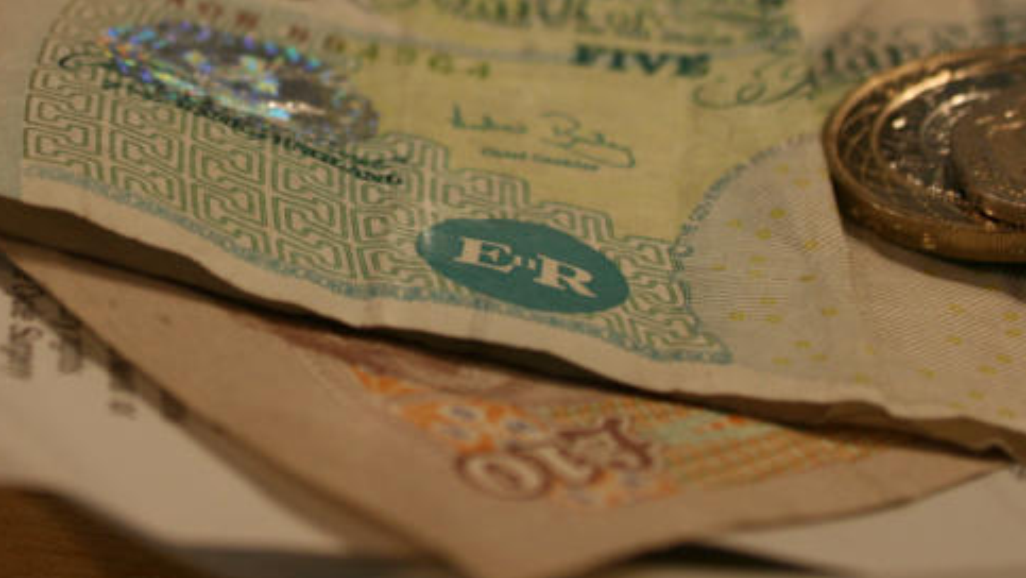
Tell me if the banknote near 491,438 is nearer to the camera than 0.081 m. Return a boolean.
False
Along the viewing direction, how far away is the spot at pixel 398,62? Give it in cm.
25.2
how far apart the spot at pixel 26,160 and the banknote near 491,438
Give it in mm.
49
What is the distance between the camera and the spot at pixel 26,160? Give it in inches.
8.2
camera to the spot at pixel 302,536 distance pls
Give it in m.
0.171
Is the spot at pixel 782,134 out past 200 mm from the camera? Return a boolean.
True
